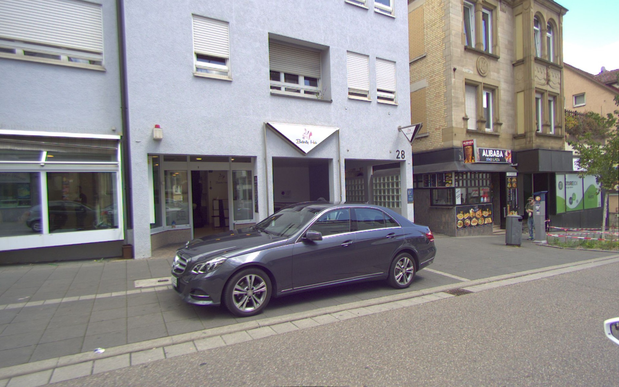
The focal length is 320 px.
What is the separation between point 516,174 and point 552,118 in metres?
3.88

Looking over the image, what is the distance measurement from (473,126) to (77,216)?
1582cm

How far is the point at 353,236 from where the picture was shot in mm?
5134

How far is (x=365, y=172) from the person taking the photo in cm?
1370

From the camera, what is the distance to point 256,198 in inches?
346

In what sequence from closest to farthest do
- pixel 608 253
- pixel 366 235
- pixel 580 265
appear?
1. pixel 366 235
2. pixel 580 265
3. pixel 608 253

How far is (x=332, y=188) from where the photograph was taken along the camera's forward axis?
10123 millimetres

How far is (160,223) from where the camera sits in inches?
365

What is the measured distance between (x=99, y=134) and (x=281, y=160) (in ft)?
34.6

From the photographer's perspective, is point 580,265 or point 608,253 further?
point 608,253

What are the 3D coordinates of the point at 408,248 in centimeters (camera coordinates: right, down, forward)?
(177, 92, 579)

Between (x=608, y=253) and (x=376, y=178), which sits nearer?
(x=608, y=253)

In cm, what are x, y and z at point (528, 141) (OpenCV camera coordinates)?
(1019, -245, 1492)

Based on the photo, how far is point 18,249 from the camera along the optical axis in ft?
21.8

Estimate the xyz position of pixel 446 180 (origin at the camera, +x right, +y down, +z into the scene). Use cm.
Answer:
(557, -63, 1320)

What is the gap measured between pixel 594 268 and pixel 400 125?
6.67 m

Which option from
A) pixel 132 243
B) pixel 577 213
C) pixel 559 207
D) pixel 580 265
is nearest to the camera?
pixel 132 243

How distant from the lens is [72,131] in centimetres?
714

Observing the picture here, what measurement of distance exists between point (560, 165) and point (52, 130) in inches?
794

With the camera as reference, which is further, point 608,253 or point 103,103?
point 608,253

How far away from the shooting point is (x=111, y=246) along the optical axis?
297 inches

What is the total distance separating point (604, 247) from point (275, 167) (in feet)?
45.4

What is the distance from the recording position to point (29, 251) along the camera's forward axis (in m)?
6.82
